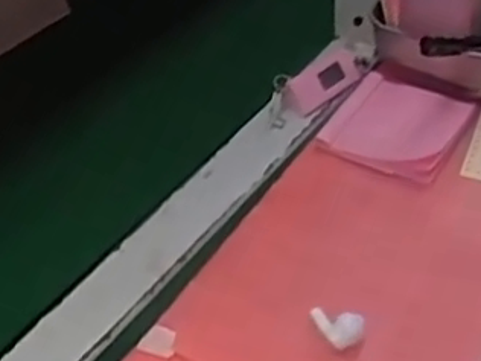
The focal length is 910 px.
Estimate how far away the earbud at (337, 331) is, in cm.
43.9
